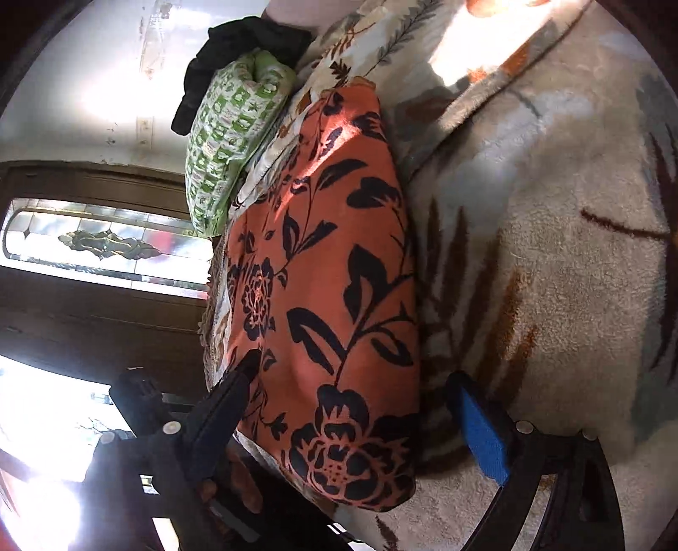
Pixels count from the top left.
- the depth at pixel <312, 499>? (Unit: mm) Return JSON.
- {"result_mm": 203}
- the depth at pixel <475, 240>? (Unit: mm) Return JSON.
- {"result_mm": 110}
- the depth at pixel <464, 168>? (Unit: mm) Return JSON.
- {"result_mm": 117}
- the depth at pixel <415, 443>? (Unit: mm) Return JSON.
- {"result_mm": 104}
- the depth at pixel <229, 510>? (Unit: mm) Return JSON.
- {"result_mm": 179}
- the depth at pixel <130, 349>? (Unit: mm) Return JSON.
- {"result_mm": 789}
